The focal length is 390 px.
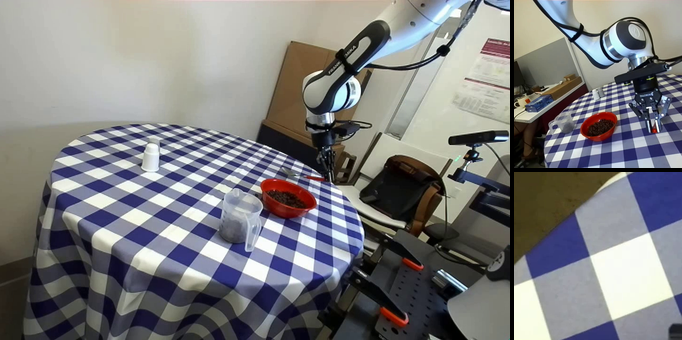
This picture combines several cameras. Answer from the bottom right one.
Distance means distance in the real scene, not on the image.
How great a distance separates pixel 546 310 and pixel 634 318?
0.185ft

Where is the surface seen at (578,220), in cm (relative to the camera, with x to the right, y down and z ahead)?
(-1.2, -2.3, 25.9)

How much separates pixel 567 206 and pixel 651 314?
2.847 feet

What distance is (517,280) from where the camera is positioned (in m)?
0.26

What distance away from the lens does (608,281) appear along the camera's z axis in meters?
0.24

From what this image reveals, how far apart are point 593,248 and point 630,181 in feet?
0.17

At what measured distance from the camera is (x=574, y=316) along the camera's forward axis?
0.24 meters

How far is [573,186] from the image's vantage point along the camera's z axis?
42.71 inches

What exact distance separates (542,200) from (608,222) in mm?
868

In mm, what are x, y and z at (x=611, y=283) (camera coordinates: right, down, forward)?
(8, 17, 243)

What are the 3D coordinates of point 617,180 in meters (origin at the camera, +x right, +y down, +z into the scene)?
(0.014, -0.049, 0.261)

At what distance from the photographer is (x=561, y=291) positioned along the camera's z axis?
249mm

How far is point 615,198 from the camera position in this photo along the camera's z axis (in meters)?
0.26

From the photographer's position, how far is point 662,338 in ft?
0.74

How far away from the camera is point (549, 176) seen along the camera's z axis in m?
1.11

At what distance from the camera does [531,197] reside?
1.11m
